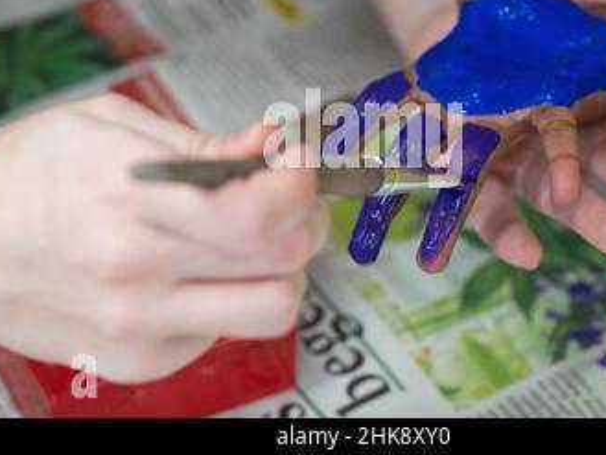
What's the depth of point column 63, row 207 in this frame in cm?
~66.8 centimetres
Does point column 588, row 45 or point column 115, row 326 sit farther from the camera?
point column 588, row 45
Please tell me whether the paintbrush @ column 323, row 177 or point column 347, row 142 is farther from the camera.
point column 347, row 142
